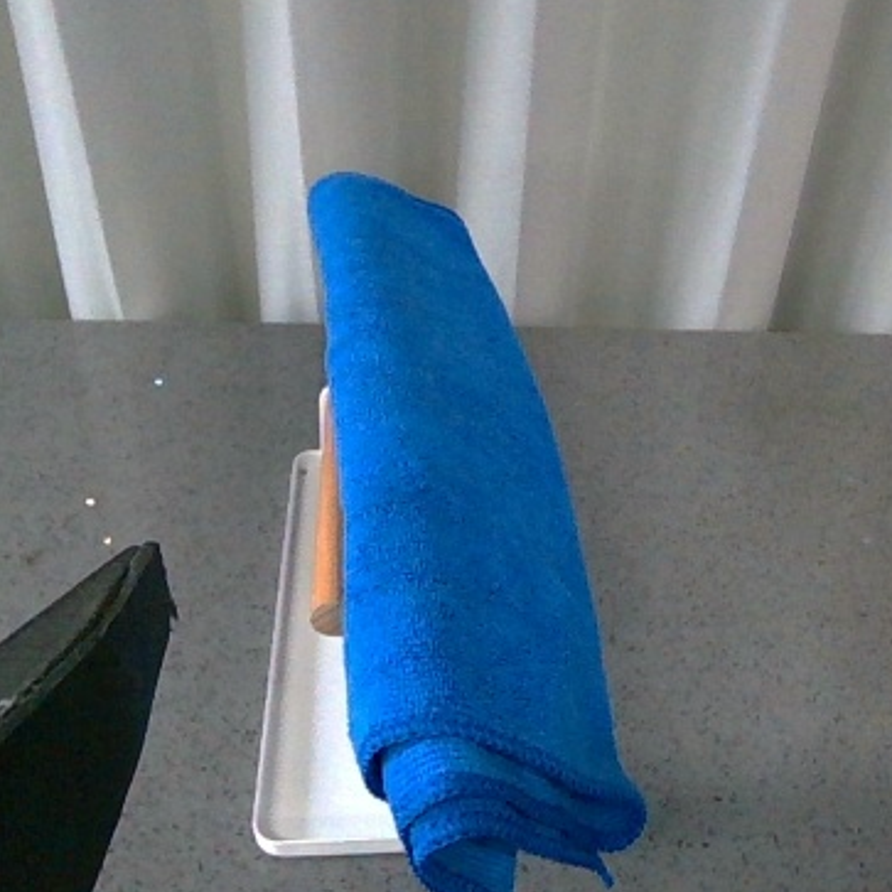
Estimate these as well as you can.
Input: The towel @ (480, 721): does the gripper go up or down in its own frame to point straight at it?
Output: down
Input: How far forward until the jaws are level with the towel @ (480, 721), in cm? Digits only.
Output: 10.2
